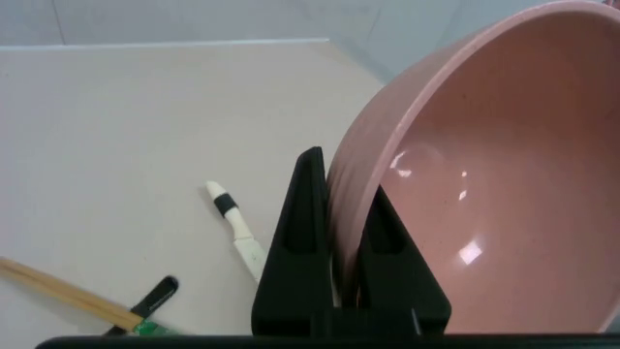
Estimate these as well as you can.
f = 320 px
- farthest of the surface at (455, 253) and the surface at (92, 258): The surface at (92, 258)
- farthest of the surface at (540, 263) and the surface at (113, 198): The surface at (113, 198)
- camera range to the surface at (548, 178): 0.147 metres
